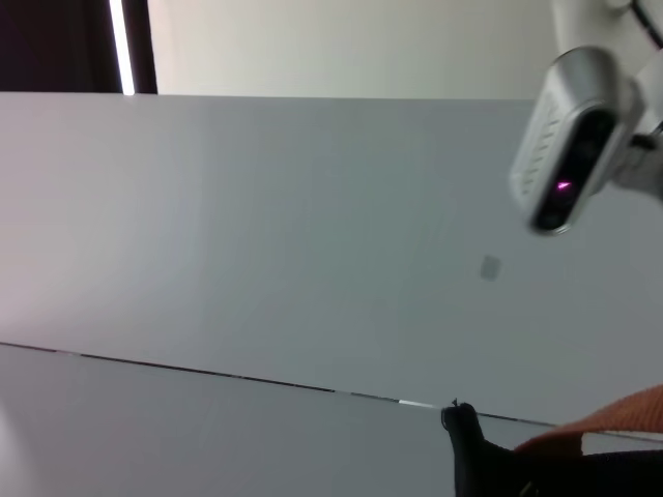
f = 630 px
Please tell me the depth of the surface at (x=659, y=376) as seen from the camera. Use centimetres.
The estimated depth of the surface at (x=659, y=376) from the camera is 66.7 centimetres.
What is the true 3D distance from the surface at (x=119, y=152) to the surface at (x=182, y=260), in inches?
The surface at (x=182, y=260) lies at a distance from the surface at (x=119, y=152) of about 5.9 inches.
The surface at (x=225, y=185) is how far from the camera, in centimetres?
Along the camera's viewing axis, the surface at (x=225, y=185) is 74.4 centimetres out.
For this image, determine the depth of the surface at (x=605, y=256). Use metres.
From the viewpoint of this photo, the surface at (x=605, y=256) is 0.658 metres away.
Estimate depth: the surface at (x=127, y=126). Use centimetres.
The z-distance from the camera to the surface at (x=127, y=126) is 75.8 centimetres.
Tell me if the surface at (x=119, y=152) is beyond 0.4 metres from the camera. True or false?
True
